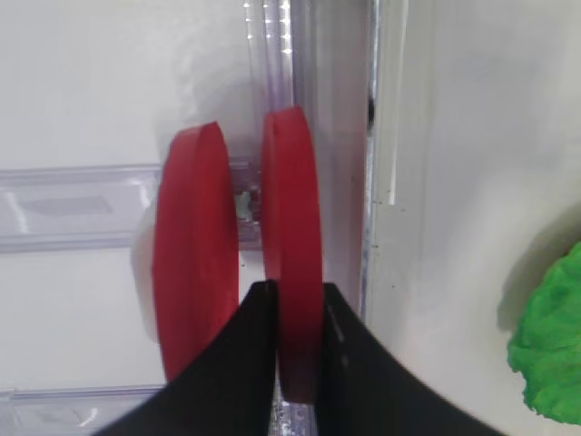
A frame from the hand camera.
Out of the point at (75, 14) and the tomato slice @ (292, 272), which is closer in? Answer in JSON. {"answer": "tomato slice @ (292, 272)"}
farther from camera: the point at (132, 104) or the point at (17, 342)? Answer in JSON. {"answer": "point at (17, 342)"}
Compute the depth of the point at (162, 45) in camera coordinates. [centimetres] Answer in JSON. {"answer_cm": 14.6}
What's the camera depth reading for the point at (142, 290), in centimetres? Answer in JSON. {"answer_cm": 19.0}
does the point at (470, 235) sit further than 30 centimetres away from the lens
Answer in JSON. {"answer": false}
